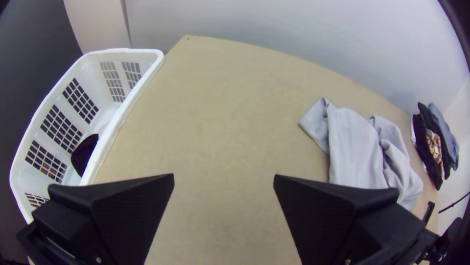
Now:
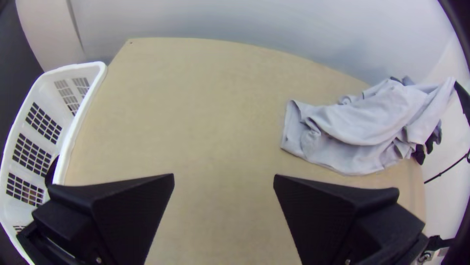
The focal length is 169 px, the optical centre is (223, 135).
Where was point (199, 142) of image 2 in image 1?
[258, 137]
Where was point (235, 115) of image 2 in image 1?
[290, 118]
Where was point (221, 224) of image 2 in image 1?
[272, 215]
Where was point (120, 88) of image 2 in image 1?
[179, 77]
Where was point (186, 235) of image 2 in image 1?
[238, 223]
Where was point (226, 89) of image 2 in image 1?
[282, 94]
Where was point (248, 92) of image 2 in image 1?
[301, 100]
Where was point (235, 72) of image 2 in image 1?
[289, 81]
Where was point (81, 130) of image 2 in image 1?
[133, 108]
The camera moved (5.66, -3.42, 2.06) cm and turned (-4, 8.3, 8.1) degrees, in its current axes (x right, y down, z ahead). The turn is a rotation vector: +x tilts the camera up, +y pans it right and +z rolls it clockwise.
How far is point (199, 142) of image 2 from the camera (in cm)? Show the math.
Match in image 1: (258, 137)
Lens distortion: small
Corrected for the turn = (258, 137) rotated by (4, -8.3, -8.1) degrees = (232, 122)
Disparity in x = 232 - 199 = 33 px
Pixels from centre = 232 - 223 = 9 px
Depth = (focal length × move right - pixels from centre × move ahead) / disparity = (169 × 5.66 - 9 × 2.06) / 33 = (956.54 - 18.54) / 33 = 938 / 33 = 28.4 cm
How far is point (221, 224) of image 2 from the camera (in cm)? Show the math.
Match in image 1: (272, 215)
Lens distortion: too large to triangulate
Estimated depth ≈ 21.8 cm
